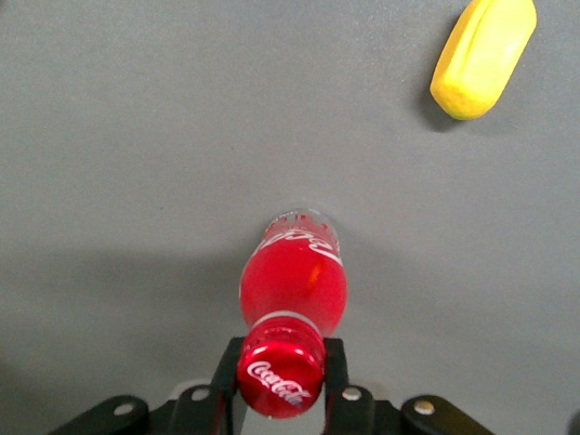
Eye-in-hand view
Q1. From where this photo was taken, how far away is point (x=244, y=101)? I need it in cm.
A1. 29.1 centimeters or so.

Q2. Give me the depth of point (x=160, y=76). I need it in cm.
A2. About 29.0 centimeters.

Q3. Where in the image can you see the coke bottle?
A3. (x=287, y=316)

